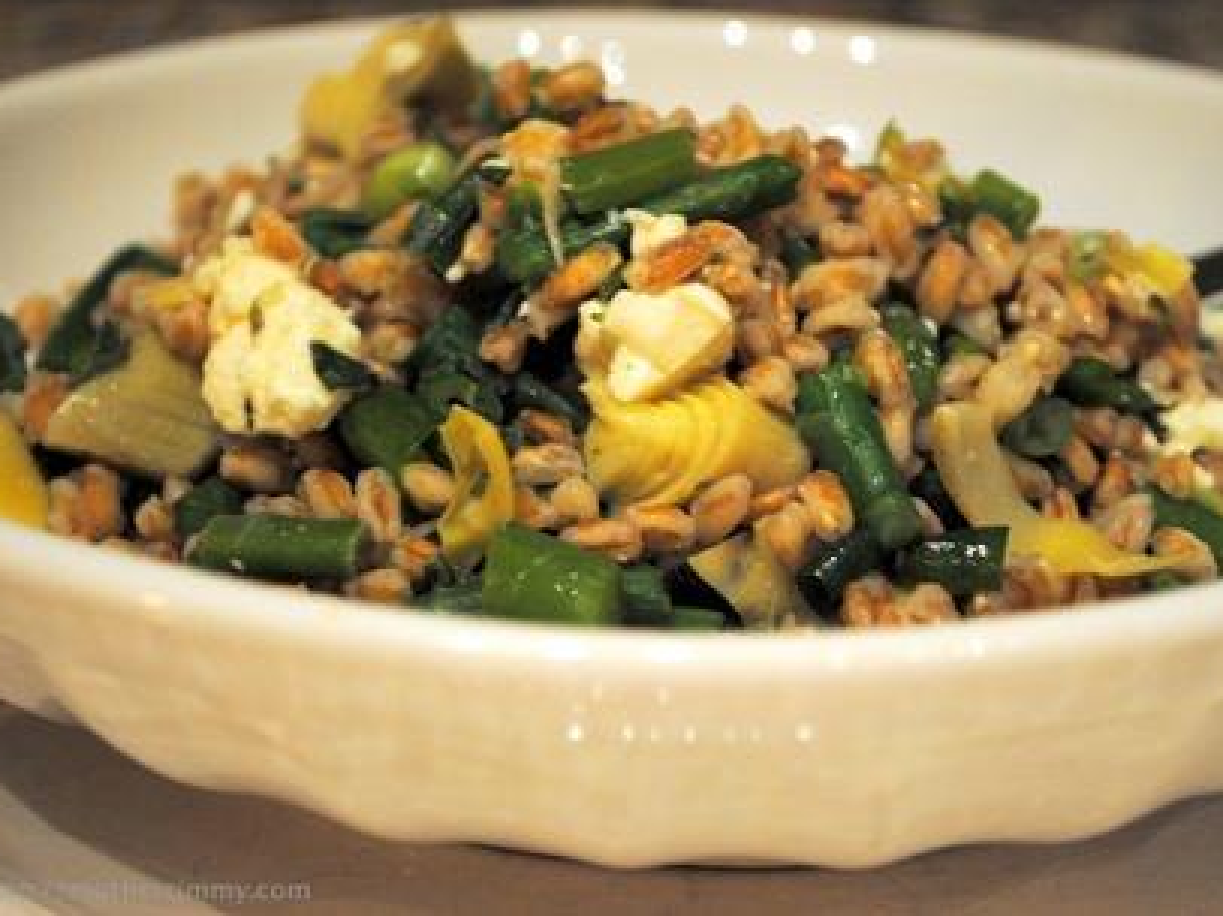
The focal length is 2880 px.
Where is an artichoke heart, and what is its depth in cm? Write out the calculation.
Position in the image: (688, 444)
Edge pixels: (588, 444), (802, 444)
Size in pixels = 802 - 588 = 214 px
Real size ≈ 2.6 cm
Distance from the camera = focal length · real size / size in pixels = 2880 · 2.6 / 214 = 35.0 cm
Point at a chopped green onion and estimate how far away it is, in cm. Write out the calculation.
Position in the image: (857, 450)
Edge pixels: (817, 372), (905, 543)
Size in pixels = √((905 - 817)² + (543 - 372)²) = 192 px
Real size ≈ 2.4 cm
Distance from the camera = focal length · real size / size in pixels = 2880 · 2.4 / 192 = 36.0 cm
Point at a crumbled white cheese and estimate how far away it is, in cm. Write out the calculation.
Position in the image: (269, 345)
Edge pixels: (236, 236), (293, 438)
Size in pixels = √((293 - 236)² + (438 - 236)²) = 210 px
Real size ≈ 2.7 cm
Distance from the camera = focal length · real size / size in pixels = 2880 · 2.7 / 210 = 37.0 cm
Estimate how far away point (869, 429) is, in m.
0.356
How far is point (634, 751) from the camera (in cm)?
29.2
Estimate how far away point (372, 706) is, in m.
0.293
